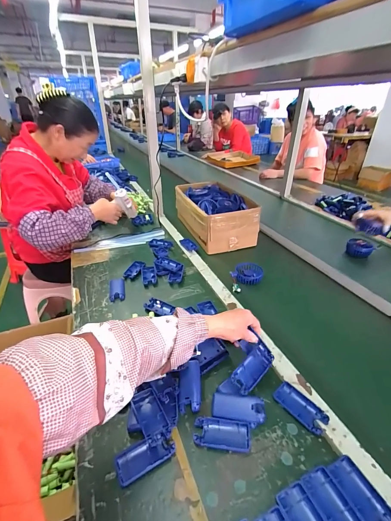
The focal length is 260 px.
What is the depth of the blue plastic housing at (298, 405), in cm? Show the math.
Endpoints: (275, 390), (322, 432)
True size ≈ 11.4 cm
Apparent size = sqrt((322 - 275)^2 + (432 - 390)^2) = 63 px
Distance from the camera = focal length * true size / apparent size = 260 * 11.4 / 63 = 47.0 cm
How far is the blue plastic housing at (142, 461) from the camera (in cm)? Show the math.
Endpoints: (117, 474), (170, 439)
True size ≈ 10.2 cm
Apparent size = sqrt((170 - 117)^2 + (474 - 439)^2) = 64 px
Distance from the camera = focal length * true size / apparent size = 260 * 10.2 / 64 = 41.4 cm
